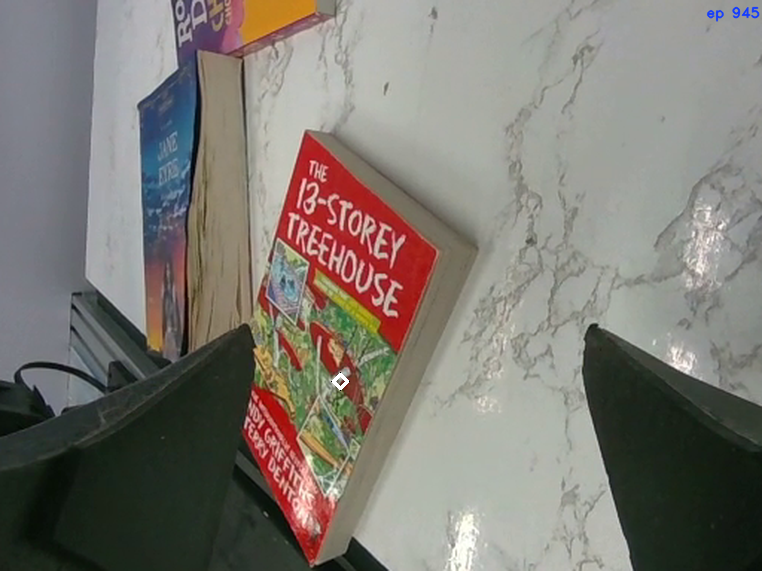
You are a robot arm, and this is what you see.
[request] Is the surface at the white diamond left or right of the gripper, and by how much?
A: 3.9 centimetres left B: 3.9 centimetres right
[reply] A
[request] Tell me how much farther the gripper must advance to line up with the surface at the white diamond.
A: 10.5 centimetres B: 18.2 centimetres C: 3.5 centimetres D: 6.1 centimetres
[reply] D
